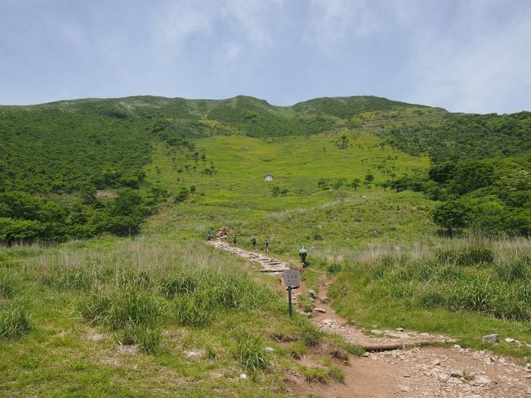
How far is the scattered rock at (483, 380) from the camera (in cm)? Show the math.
Edges: (474, 378), (492, 381)
Physical size ≈ 37.2 cm
Apparent size = √((492 − 474)² + (381 − 378)²) = 18 px
Focal length ≈ 350 px
Depth = focal length × physical size / apparent size = 350 × 37.2 / 18 = 723.3 cm
